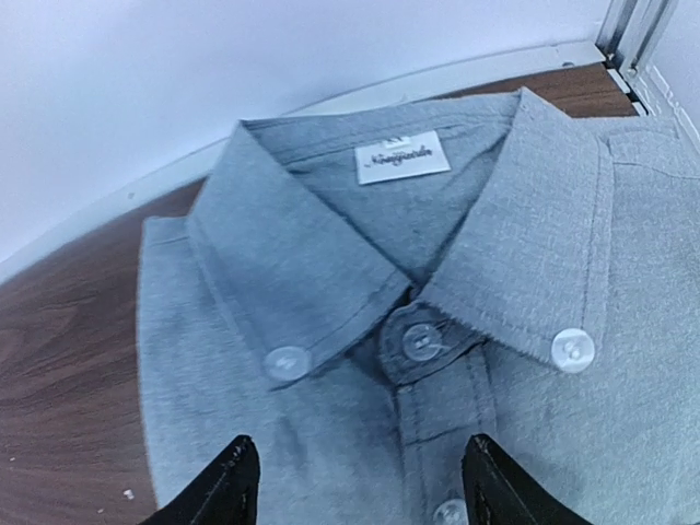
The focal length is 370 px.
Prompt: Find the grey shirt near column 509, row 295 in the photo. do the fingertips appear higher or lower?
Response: Lower.

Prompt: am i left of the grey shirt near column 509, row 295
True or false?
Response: True.

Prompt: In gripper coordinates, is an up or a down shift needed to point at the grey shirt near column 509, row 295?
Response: up

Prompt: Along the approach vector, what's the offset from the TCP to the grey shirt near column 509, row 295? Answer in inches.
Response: 1.0

